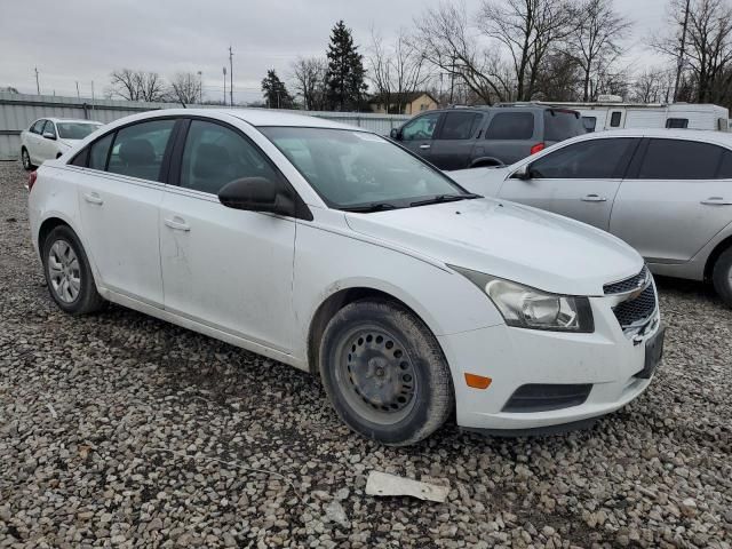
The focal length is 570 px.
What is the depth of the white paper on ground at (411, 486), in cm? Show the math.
Endpoints: (365, 482), (448, 493)
True span ≈ 36.9 cm
Span in pixels = √((448 - 365)² + (493 - 482)²) = 84 px
Distance = focal length × true span / span in pixels = 570 × 36.9 / 84 = 250.4 cm
